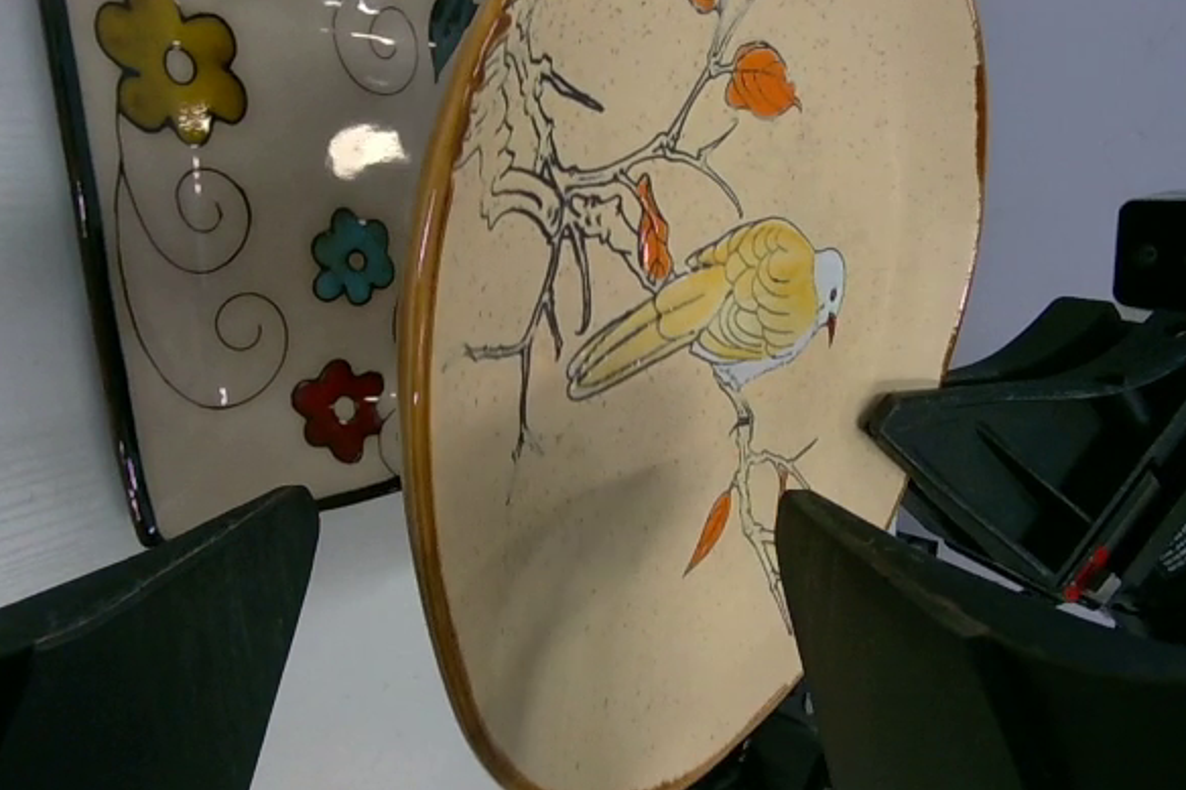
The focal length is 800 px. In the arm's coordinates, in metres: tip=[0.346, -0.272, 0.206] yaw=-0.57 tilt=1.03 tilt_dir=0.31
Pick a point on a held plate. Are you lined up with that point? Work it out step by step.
Held plate: at (614, 462)
Spot straight below the gripper: (545, 502)
Error right in the picture ≈ 0.011 m
Error up in the picture ≈ 0.007 m
Picture right, in the arm's axes = (cos(yaw), sin(yaw)) = (cos(-0.57), sin(-0.57)) = (0.842, -0.540)
Picture up, in the arm's axes = (-sin(yaw), cos(yaw)) = (0.540, 0.842)
Move = error right * picture right + error up * picture up = 0.011 * (0.842, -0.540) + 0.007 * (0.540, 0.842) = (0.013, 0.000) m
Target = tip + move = (0.346, -0.272) + (0.013, 0.000) = (0.359, -0.272) m
Distance to move = sqrt(0.013^2 + 0.000^2) = 0.013 m
Lined up (within 0.02 m)? 0.013 < 0.02, so yes
